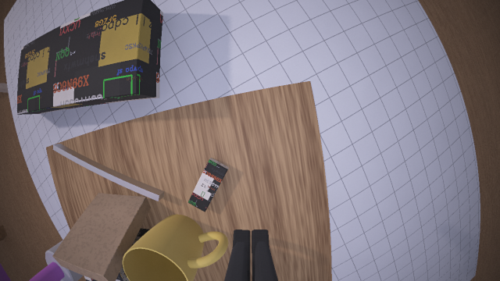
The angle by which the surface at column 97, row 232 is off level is 70 deg.
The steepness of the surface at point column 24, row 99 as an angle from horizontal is 0 deg.
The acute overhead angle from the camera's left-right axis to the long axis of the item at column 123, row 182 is 16 deg.
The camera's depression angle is 83 deg.
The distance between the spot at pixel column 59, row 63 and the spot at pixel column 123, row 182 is 7 in.
